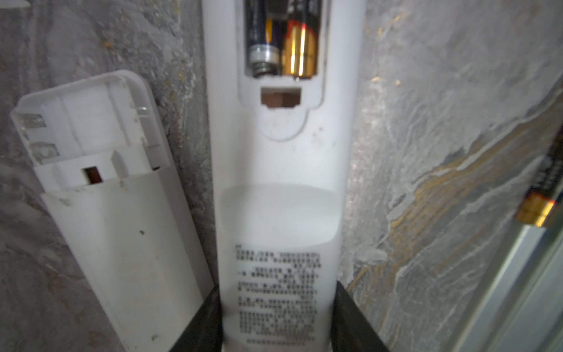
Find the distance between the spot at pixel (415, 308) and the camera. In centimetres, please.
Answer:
approximately 10.5 cm
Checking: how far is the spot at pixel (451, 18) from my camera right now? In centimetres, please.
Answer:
approximately 6.8 cm
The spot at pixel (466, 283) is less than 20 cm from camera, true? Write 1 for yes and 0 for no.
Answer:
1
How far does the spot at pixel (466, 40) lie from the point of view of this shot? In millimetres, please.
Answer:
approximately 70 mm
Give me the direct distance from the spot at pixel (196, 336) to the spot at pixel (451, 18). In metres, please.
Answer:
approximately 0.134 m
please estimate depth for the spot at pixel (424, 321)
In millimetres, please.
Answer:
approximately 107 mm
